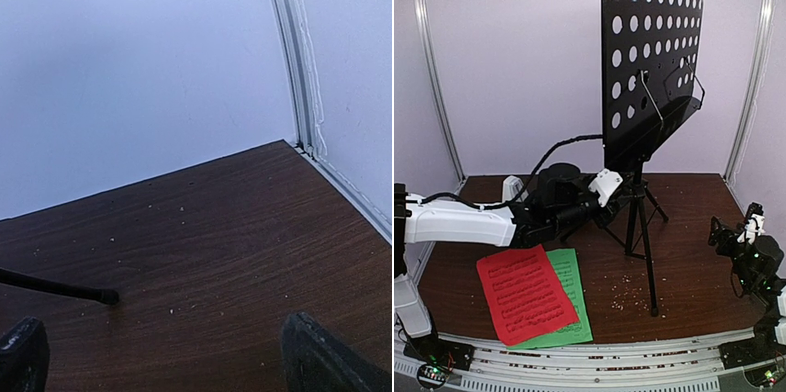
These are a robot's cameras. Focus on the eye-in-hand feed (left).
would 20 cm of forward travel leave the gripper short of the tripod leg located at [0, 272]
nope
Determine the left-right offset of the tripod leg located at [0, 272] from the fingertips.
For the tripod leg located at [0, 272]: 14 cm left.
